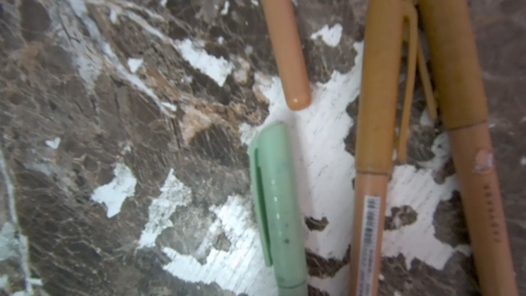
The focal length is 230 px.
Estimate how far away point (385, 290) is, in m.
0.10
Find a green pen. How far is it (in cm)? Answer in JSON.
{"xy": [278, 212], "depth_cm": 8.4}
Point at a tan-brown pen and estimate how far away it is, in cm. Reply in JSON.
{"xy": [294, 65], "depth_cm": 8.3}
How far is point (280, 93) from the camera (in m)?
0.09
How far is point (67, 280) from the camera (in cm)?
10.9
